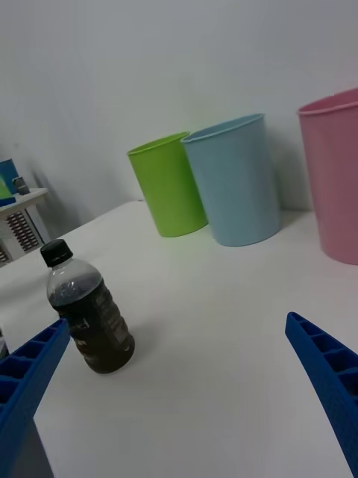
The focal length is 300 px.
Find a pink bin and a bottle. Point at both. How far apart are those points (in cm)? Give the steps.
Pink bin: at (330, 133), depth ≈ 35.6 cm
Bottle: at (92, 317), depth ≈ 34.8 cm
Offset in the image plane ≈ 36.4 cm
Depth offset = 35.6 - 34.8 = 0.8 cm
Straight-line distance = sqrt(offset in the image plane^2 + depth offset^2) = sqrt(36.4^2 + 0.8^2) = 36.4 cm
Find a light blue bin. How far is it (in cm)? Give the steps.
Location: (233, 173)
Opposite edges: (199, 194), (272, 173)
Span in pixels = sqrt((272 - 199)^2 + (194 - 173)^2) = 76 px
Actual span ≈ 14.2 cm
Depth = focal length * actual span / span in pixels = 300 * 14.2 / 76 = 56.1 cm
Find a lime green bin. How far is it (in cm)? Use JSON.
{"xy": [164, 175], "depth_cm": 66.3}
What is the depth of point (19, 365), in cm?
10.7
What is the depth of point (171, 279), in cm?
55.0
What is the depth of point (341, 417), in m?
0.089
